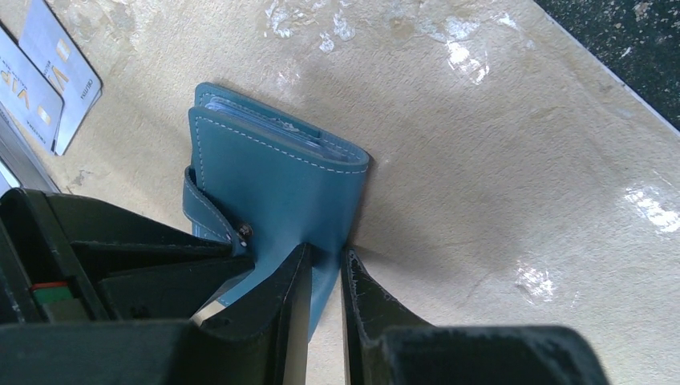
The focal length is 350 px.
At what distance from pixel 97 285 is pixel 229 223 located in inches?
2.63

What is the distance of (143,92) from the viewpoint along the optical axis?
0.17 m

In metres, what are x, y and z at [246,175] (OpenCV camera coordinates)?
(-0.042, -0.009, 0.145)

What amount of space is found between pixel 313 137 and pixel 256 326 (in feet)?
0.27

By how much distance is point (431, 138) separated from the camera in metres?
0.12

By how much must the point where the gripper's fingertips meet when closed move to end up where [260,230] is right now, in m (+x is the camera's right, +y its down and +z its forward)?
(-0.030, -0.008, 0.006)

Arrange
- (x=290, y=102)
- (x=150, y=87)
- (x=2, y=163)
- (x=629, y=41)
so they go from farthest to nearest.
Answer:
1. (x=2, y=163)
2. (x=150, y=87)
3. (x=290, y=102)
4. (x=629, y=41)

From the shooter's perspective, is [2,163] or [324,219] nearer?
[324,219]

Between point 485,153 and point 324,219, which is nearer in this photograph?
point 485,153

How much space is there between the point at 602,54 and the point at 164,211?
214 mm

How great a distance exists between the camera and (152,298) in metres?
0.10

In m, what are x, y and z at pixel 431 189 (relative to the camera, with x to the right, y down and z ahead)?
(0.031, -0.002, 0.123)

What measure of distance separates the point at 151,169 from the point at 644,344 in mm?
230

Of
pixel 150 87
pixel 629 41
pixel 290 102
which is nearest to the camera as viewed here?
pixel 629 41

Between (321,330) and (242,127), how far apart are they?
111mm

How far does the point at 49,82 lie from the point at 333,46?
18.7 centimetres

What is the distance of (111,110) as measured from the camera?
0.19m

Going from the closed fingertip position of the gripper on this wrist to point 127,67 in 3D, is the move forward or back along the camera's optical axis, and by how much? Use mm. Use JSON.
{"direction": "forward", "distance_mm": 19}

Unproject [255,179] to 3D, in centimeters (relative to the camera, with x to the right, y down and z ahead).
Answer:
(-3.8, -0.7, 14.4)

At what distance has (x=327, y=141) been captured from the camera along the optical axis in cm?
13.3

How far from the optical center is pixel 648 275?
10.4cm

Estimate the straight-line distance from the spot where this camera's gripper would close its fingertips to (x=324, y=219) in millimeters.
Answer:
18

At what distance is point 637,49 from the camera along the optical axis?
0.321ft

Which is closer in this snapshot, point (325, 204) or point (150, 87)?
point (325, 204)

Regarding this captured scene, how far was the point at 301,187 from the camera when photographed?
0.14 meters

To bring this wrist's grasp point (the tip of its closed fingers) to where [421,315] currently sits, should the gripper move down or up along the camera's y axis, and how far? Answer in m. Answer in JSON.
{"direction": "down", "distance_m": 0.027}

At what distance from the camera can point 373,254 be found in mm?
146
